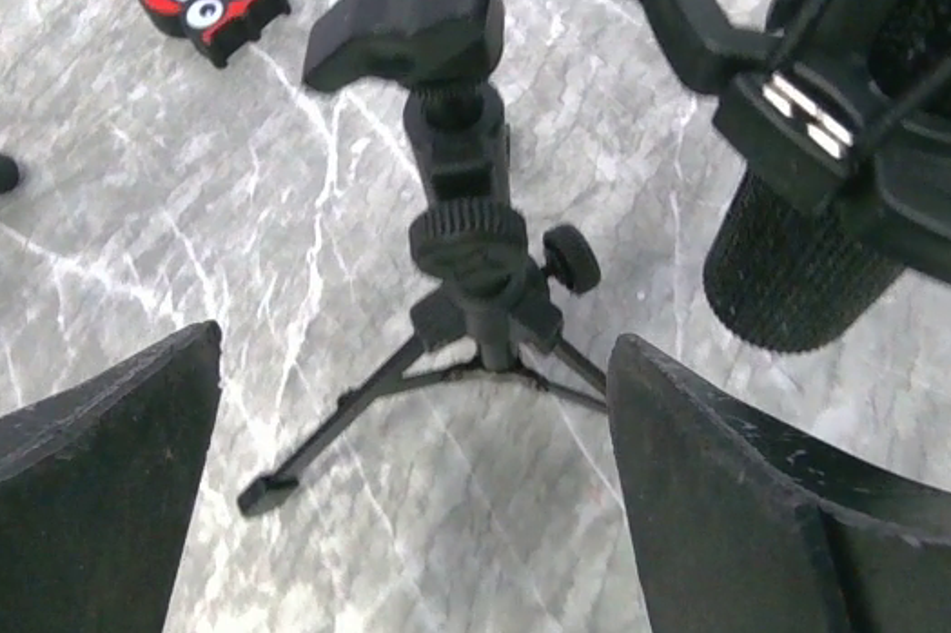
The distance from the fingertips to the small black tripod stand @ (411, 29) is 7.2 cm.
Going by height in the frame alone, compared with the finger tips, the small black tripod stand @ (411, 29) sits higher.
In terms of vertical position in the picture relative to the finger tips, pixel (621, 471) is further down.
